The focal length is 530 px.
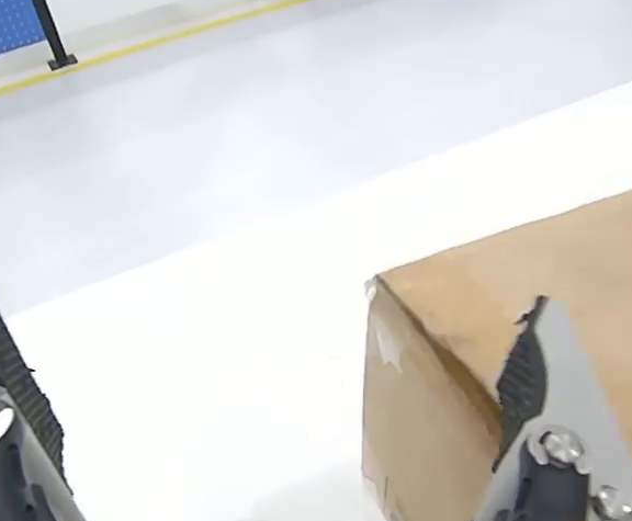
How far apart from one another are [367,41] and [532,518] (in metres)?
2.63

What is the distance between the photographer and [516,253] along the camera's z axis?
0.20 m

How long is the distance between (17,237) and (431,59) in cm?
176.6

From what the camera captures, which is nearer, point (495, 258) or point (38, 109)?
point (495, 258)

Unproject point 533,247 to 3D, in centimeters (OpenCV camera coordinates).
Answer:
(8.2, -0.5, 20.4)

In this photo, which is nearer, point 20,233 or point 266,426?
point 266,426

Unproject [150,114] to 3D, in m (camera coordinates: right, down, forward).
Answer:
(-0.660, -0.585, 2.071)

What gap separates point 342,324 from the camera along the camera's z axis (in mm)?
389

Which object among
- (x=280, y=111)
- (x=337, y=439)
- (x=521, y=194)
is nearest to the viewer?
(x=337, y=439)

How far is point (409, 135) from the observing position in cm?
185.3

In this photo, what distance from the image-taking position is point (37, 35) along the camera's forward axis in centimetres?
243.8

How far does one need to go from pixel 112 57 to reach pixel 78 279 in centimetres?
159.0

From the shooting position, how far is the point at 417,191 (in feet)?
1.66

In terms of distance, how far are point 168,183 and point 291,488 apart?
60.59 inches

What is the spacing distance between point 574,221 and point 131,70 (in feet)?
8.34

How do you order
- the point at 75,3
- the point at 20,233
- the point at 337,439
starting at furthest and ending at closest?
the point at 75,3
the point at 20,233
the point at 337,439

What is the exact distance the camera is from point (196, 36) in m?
2.67

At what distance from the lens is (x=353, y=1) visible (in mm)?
2900

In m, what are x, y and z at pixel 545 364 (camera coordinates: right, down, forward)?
(0.043, 0.019, 0.100)

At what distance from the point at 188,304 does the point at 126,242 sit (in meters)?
1.19

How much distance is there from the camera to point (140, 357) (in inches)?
14.57

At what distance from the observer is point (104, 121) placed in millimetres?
2054

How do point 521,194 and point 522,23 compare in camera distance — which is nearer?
point 521,194
